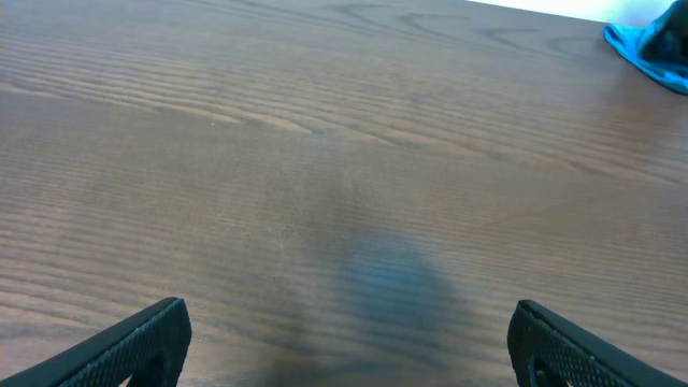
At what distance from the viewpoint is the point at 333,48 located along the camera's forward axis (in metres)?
0.397

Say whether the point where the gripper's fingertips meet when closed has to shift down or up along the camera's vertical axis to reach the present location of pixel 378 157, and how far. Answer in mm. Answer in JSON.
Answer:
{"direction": "up", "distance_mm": 65}

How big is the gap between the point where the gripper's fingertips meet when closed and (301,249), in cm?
14.2

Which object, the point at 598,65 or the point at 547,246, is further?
the point at 598,65

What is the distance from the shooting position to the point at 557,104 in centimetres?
37.9

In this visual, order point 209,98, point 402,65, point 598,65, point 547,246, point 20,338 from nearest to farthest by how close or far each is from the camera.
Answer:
1. point 20,338
2. point 547,246
3. point 209,98
4. point 402,65
5. point 598,65

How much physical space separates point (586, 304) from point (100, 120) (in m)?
0.393

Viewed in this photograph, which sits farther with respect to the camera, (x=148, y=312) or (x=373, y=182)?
(x=373, y=182)

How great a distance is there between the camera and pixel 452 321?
0.708ft

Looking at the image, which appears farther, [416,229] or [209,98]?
[209,98]

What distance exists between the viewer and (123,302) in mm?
200

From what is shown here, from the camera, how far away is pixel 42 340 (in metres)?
0.184

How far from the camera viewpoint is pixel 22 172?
0.808ft

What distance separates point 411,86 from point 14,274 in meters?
0.349

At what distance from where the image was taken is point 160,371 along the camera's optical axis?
8.3 centimetres

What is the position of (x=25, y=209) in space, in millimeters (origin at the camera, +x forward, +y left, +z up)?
(230, 214, -10)

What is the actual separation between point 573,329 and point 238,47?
1.287 feet

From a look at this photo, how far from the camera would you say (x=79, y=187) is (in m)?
0.244

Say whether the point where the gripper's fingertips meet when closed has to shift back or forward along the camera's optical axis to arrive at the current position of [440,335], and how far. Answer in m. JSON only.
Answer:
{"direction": "forward", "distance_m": 0.115}

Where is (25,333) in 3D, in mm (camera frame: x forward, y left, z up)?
(185, 172, -75)

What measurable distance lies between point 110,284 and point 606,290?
32.5cm

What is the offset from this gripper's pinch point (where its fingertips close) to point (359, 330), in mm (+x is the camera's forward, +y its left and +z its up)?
(111, -9, -47)

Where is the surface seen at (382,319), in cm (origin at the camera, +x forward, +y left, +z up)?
(21.2, -2.2, -7.6)

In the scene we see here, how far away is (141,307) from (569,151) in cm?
37.3

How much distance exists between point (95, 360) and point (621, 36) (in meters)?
0.652

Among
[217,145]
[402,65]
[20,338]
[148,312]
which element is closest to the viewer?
[148,312]

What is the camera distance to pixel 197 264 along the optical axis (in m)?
0.219
